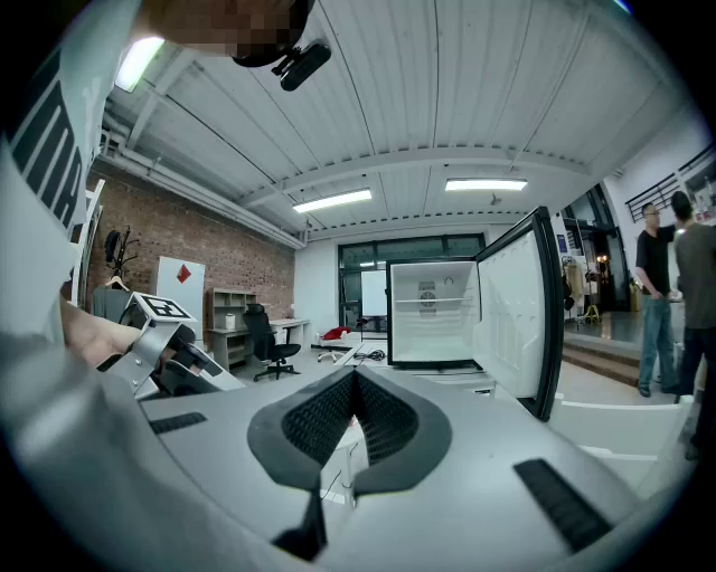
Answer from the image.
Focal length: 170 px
Please give distance of the open fridge at (431, 317) from the spot at pixel (487, 272). -> 0.40 m
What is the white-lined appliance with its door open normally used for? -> Keeping food and drinks cold
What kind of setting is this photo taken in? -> An indoor workshop or office space
How far off is the open fridge at (431, 317) from whoever took this picture? -> 0.85 m
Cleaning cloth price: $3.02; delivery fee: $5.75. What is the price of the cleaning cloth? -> The cleaning cloth costs $3.02.
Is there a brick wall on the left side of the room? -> Yes, there is a brick wall on the left.
